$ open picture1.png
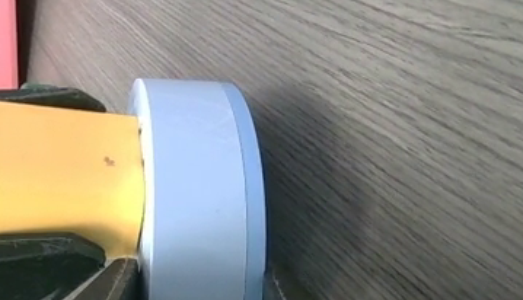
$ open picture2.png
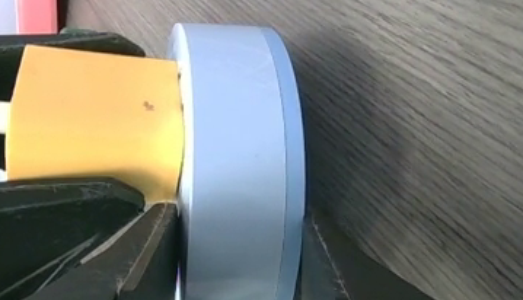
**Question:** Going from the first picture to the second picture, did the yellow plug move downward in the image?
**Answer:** No

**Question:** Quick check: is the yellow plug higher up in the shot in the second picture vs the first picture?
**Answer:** Yes

